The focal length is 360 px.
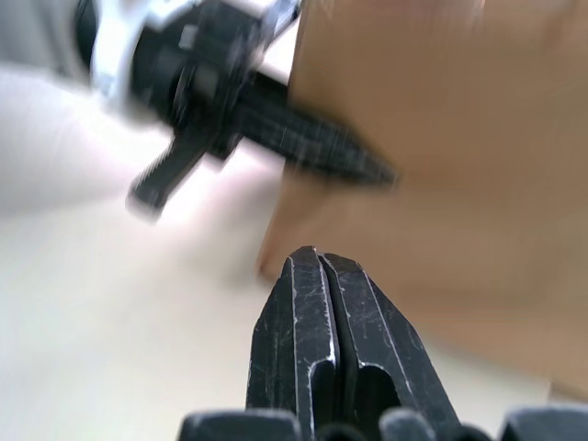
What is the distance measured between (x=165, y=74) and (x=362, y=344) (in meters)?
0.127

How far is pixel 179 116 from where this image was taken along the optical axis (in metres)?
0.149

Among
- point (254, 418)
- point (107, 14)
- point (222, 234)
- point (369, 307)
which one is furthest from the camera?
point (222, 234)

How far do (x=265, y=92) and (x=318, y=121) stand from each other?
28 millimetres

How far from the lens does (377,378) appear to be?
0.058 metres

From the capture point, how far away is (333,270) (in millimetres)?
77

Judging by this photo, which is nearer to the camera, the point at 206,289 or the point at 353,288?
the point at 353,288

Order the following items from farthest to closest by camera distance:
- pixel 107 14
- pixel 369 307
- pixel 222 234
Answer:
1. pixel 222 234
2. pixel 107 14
3. pixel 369 307

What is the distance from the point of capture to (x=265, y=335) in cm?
6.3

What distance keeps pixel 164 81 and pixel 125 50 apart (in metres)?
0.018

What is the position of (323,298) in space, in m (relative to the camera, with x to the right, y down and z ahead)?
(0.006, 0.015, 0.068)

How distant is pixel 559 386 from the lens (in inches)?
7.10

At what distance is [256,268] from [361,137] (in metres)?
0.086

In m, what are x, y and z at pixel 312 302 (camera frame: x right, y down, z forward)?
(0.004, 0.015, 0.067)

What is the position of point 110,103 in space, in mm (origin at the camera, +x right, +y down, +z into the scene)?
(-75, -49, 150)

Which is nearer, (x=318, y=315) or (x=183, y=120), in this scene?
(x=318, y=315)

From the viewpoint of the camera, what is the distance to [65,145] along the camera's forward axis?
0.709 ft

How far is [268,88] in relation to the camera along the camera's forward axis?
0.158 m

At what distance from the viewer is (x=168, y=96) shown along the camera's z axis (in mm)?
146

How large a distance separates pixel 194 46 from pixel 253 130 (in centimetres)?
3.9

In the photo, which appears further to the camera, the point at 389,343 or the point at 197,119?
the point at 197,119

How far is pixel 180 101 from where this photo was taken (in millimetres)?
145

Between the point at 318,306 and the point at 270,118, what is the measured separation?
0.348 ft
